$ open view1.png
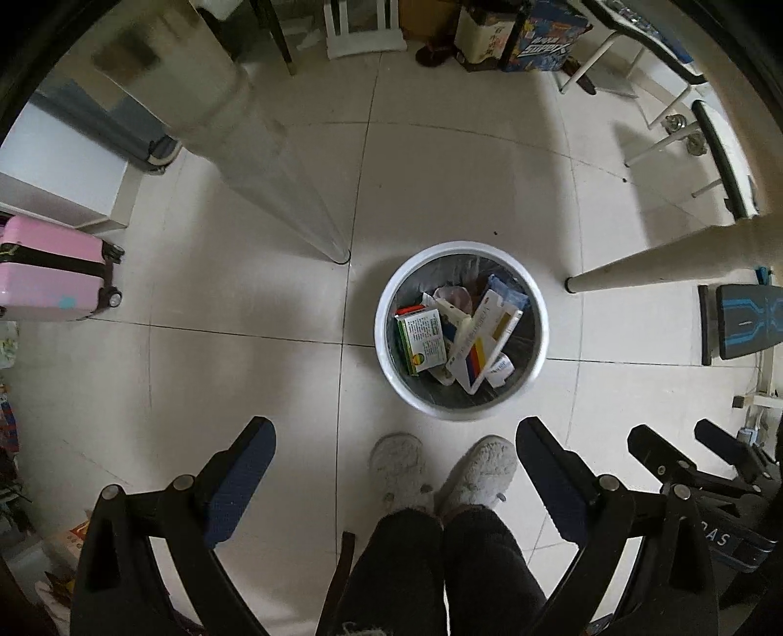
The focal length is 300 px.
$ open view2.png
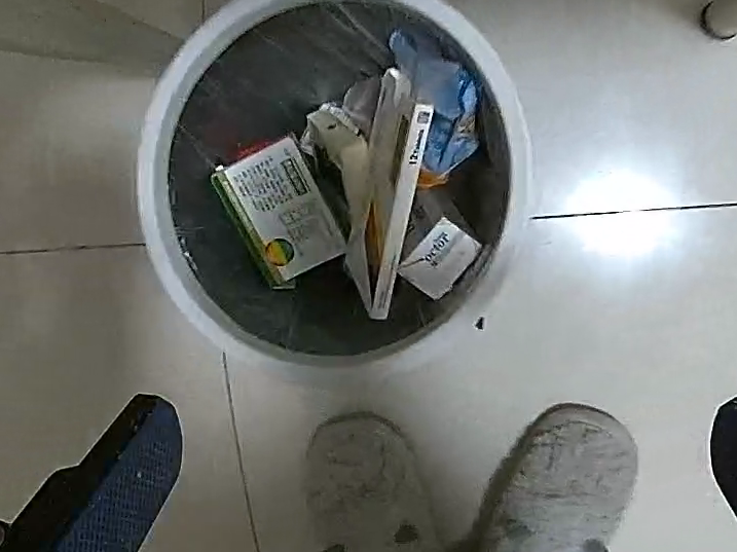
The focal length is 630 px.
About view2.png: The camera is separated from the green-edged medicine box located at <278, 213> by 43.0 cm.
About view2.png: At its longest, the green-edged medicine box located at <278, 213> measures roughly 9.1 cm.
